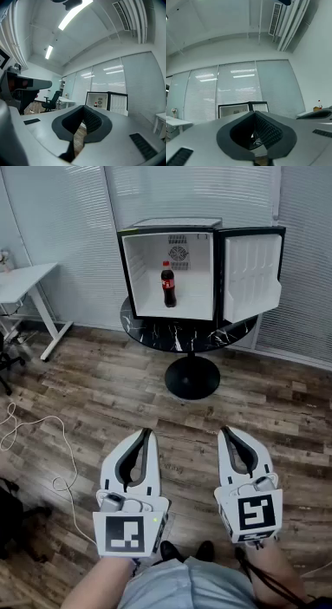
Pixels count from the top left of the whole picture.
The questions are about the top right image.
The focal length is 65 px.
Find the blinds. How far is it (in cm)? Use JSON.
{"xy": [238, 81], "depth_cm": 162.4}
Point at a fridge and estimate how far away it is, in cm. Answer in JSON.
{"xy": [233, 109], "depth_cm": 94.5}
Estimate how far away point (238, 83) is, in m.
1.60
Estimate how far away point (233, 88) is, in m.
1.54
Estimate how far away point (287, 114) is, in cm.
130.1
